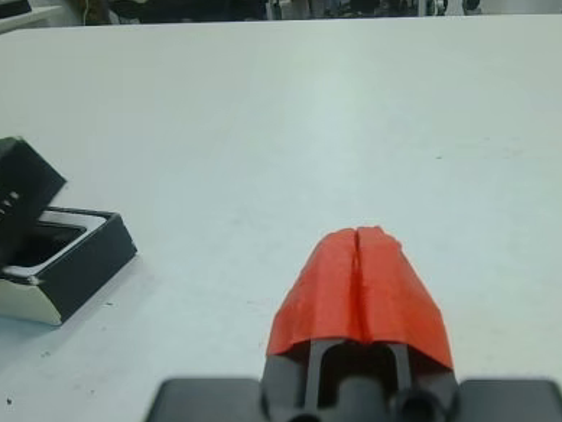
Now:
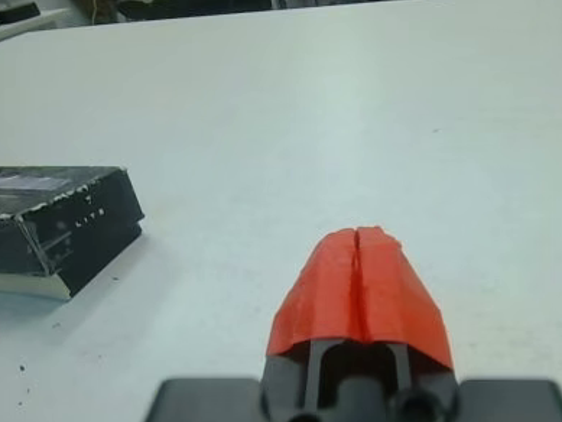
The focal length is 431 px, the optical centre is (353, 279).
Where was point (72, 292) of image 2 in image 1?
[63, 317]
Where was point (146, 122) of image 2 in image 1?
[141, 131]
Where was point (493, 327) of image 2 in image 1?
[502, 370]
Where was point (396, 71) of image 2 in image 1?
[396, 90]
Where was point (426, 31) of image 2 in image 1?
[425, 49]
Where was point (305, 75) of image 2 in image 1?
[304, 90]
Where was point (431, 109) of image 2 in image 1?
[431, 131]
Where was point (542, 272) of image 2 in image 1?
[549, 312]
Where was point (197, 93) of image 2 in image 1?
[193, 103]
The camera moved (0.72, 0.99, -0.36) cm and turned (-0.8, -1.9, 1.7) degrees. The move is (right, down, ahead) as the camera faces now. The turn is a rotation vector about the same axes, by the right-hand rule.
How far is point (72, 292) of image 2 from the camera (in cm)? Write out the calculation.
Match in image 1: (63, 317)
Lens distortion: small
Without the rotation = (63, 317) rotated by (0.8, 1.9, -1.7) degrees = (85, 318)
Parallax in y = 318 - 292 = 26 px
Pixels from centre = 318 - 279 = 39 px
Depth = (focal length * move down - pixels from centre * move ahead) / parallax = (431 * 0.99 - 39 * (-0.36)) / 26 = (426.69 - (-14.04)) / 26 = 440.73 / 26 = 17.0 cm
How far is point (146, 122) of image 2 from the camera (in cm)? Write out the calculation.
Match in image 1: (141, 131)
Lens distortion: small
Without the rotation = (141, 131) rotated by (0.8, 1.9, -1.7) degrees = (153, 133)
Parallax in y = 133 - 122 = 11 px
Pixels from centre = 133 - 279 = -146 px
Depth = (focal length * move down - pixels from centre * move ahead) / parallax = (431 * 0.99 - (-146) * (-0.36)) / 11 = (426.69 - 52.56) / 11 = 374.13 / 11 = 34.0 cm
